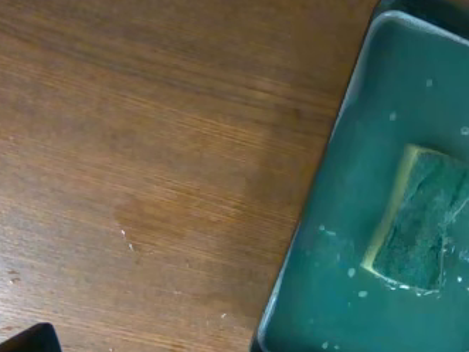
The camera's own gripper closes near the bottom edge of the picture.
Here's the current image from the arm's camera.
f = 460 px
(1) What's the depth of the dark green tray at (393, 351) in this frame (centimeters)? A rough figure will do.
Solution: 34 cm
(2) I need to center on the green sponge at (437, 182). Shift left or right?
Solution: right
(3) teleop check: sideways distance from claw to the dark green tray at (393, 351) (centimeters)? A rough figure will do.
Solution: right: 8 cm
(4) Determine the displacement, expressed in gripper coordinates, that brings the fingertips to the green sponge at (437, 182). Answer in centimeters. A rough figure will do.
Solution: right: 10 cm, down: 7 cm, forward: 23 cm
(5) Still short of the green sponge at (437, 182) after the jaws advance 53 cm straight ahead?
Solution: no
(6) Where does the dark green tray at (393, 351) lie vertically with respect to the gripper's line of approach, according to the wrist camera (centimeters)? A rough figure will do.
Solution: down: 19 cm
